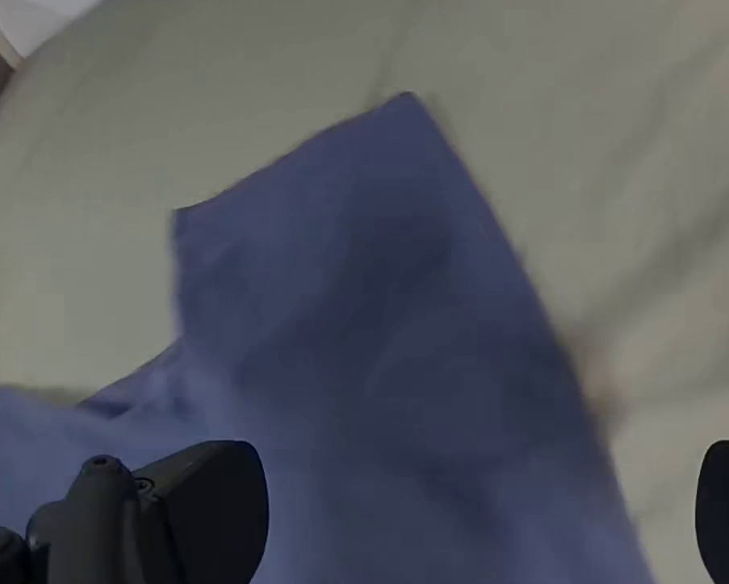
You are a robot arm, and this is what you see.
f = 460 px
the surface at (x=257, y=528) depth estimate (millimeters)	100
the surface at (x=589, y=60) farther than the surface at (x=456, y=338) by (millimeters)	41
the surface at (x=295, y=510) or the surface at (x=196, y=338) nearer camera	surface at (x=295, y=510)
Euclidean distance the surface at (x=647, y=486) to the surface at (x=257, y=528) (millimeters)	123
the surface at (x=135, y=367) depth estimate (millimeters)	232
